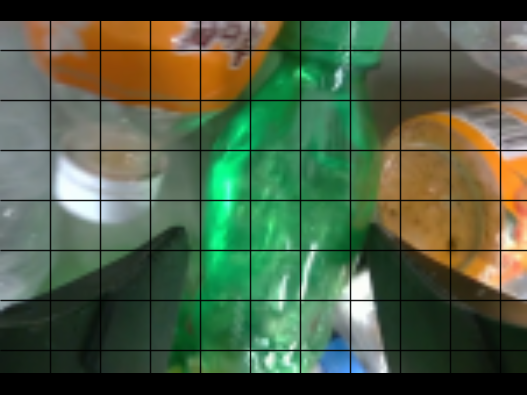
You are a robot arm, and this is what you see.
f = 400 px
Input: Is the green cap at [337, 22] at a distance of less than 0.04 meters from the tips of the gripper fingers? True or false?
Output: False
